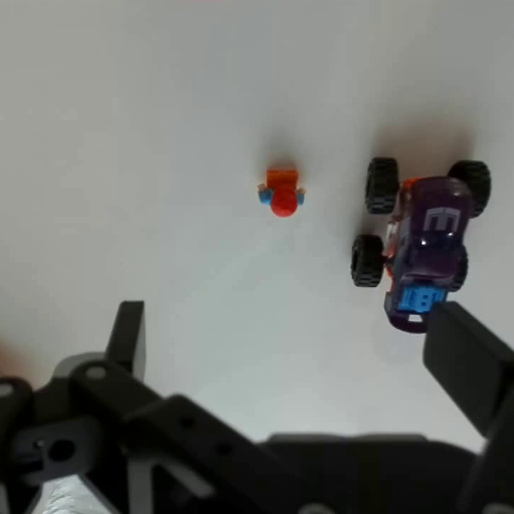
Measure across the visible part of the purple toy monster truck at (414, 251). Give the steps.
Actual span ~ 7.3 cm
Endpoints: (399, 328), (430, 177)
Span in pixels = sqrt((430 - 399)**2 + (328 - 177)**2) = 154 px
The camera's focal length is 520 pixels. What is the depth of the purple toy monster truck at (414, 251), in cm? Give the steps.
Distance = focal length * actual span / span in pixels = 520 * 7.3 / 154 = 24.6 cm
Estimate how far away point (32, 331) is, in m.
0.328
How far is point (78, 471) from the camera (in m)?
0.116
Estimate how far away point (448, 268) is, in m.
0.236
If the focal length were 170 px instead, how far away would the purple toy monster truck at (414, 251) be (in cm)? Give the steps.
Distance = focal length * actual span / span in pixels = 170 * 7.3 / 154 = 8.1 cm
